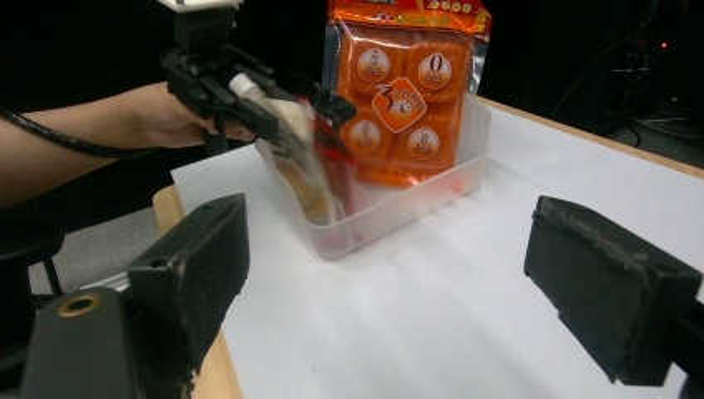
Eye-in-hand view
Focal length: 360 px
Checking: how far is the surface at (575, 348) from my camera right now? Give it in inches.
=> 10.1
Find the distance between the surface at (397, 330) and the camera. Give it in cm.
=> 28.9
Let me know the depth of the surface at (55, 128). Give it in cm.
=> 37.1
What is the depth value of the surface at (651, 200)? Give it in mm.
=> 370
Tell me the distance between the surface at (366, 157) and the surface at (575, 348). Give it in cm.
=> 27.2
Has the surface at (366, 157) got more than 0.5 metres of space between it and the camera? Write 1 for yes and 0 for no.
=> 0
